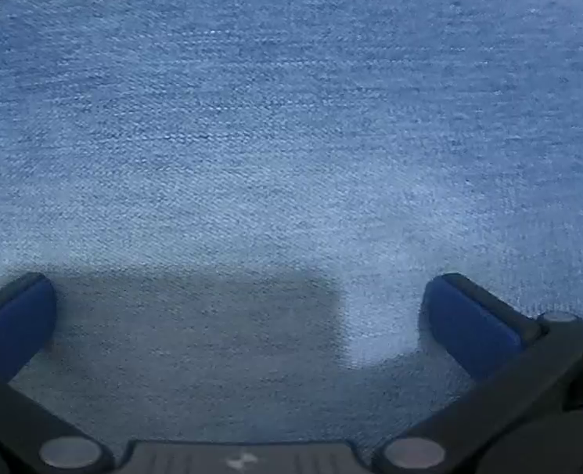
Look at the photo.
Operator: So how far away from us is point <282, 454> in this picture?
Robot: 6.5 cm
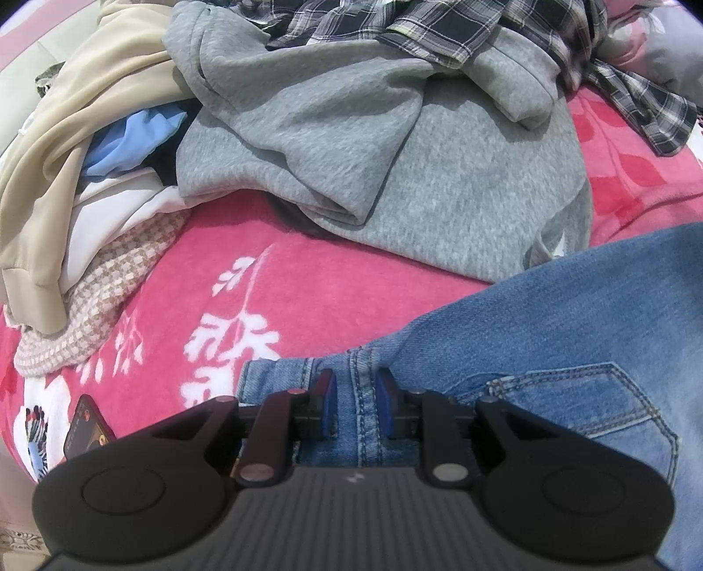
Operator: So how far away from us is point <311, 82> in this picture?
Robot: 20.1 cm
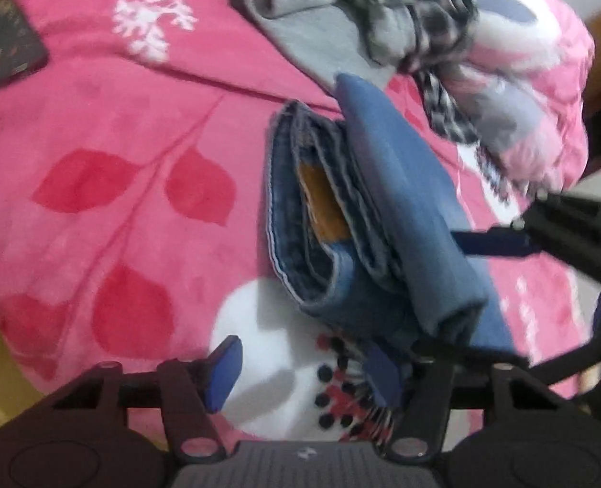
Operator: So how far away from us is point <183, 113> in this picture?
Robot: 22.2 cm
